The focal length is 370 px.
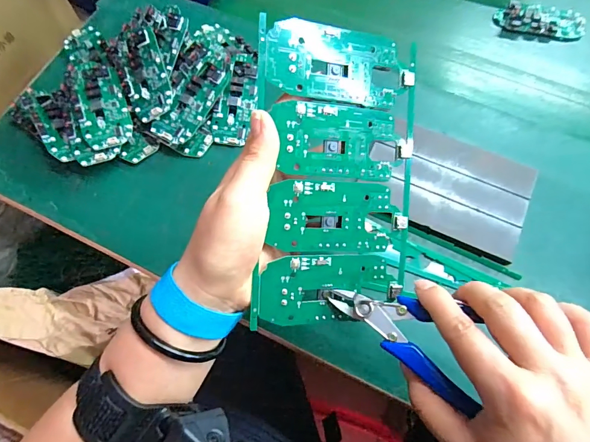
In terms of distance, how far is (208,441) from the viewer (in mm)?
209

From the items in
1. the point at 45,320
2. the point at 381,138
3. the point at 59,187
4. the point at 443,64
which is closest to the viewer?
the point at 381,138

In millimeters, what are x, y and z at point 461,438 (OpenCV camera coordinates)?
(88, 115, 197)

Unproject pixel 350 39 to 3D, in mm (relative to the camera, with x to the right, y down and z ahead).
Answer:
(35, -116, 235)

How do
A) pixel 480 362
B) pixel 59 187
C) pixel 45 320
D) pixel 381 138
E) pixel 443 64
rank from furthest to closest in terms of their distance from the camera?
1. pixel 45 320
2. pixel 443 64
3. pixel 59 187
4. pixel 381 138
5. pixel 480 362

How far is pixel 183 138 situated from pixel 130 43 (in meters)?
0.112

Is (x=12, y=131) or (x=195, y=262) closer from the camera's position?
(x=195, y=262)

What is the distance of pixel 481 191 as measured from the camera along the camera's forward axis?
0.339 m

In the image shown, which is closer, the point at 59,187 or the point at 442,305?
the point at 442,305

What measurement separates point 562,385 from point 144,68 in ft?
1.298

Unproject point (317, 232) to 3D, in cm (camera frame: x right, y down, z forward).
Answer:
(1.4, 0.8, 23.8)

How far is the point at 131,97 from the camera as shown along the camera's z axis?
35.7 centimetres

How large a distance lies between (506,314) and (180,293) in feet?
0.573

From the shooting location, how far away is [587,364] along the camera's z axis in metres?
0.187

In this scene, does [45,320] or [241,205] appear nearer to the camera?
[241,205]

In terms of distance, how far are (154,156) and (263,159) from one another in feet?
0.666

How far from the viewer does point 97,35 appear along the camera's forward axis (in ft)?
1.364

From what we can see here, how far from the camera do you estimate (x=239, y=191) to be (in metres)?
0.199

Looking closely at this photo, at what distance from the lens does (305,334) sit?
307 millimetres

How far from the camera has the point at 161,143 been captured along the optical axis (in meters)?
0.366

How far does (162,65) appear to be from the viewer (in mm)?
355

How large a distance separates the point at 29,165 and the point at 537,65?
0.554m

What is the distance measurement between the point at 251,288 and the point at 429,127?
0.249 metres
